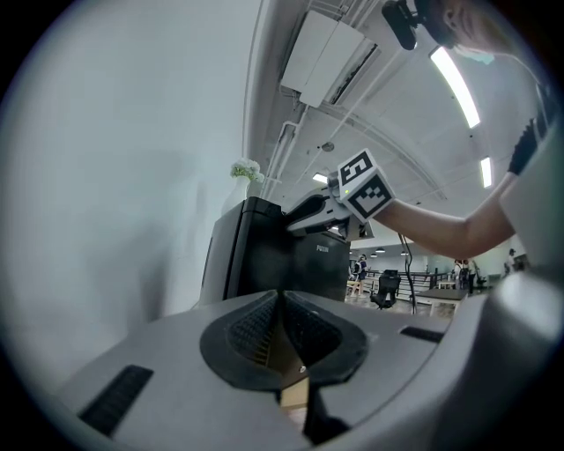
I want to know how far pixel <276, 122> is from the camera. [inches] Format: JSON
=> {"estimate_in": 85.8}
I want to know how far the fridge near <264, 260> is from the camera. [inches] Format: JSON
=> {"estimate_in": 9.6}
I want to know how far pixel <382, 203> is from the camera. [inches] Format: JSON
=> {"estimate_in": 6.7}
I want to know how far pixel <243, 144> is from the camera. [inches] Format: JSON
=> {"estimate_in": 47.5}
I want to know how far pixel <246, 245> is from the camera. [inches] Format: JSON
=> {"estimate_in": 8.9}
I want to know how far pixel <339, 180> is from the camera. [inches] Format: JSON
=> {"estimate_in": 7.9}
